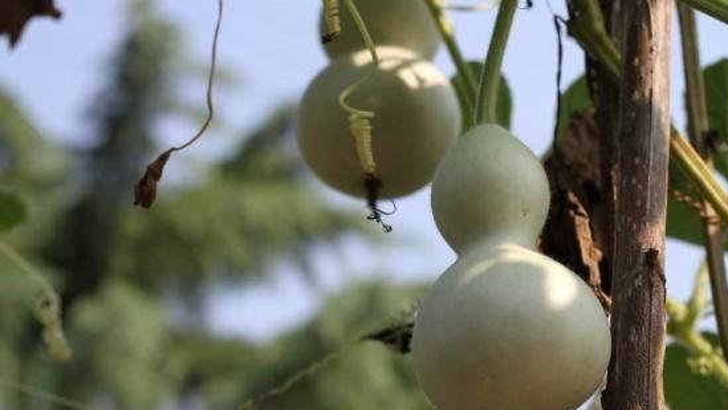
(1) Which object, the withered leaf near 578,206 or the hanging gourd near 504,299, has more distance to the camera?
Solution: The withered leaf.
